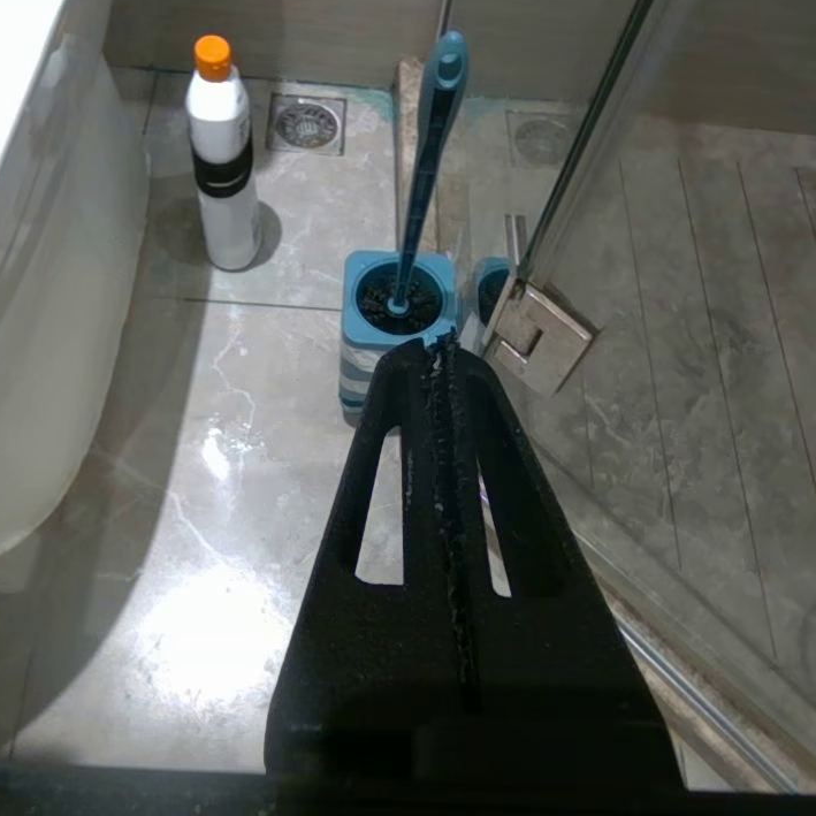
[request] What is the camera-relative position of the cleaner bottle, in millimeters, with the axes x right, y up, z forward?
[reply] (-123, 248, 659)
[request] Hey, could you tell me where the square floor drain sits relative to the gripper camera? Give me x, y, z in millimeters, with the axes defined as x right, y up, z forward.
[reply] (-66, 369, 942)
